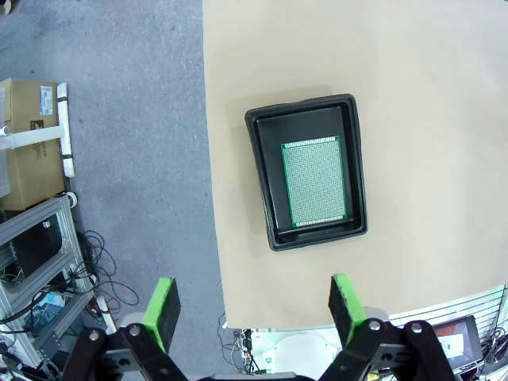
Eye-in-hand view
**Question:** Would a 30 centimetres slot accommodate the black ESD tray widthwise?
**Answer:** Yes.

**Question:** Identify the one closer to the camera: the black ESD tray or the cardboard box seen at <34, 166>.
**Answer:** Closer: the black ESD tray

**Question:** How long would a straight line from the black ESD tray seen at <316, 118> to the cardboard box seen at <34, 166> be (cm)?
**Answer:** Somewhere around 132.0 centimetres.

